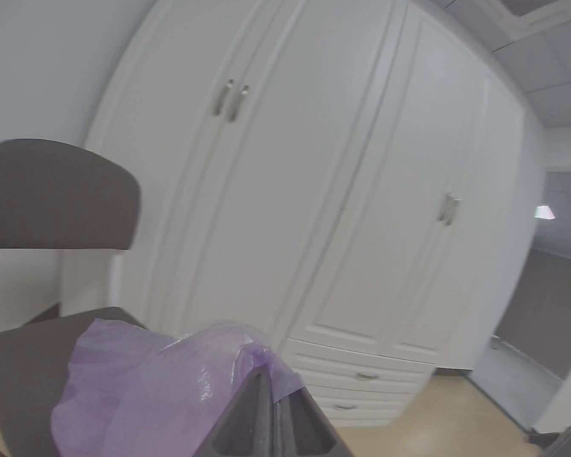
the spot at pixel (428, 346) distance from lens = 0.785 m
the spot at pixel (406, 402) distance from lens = 0.817 m
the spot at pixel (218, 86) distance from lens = 0.553 m
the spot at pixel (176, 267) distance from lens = 0.590 m
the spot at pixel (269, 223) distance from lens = 0.618 m
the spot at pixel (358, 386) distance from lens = 0.747 m
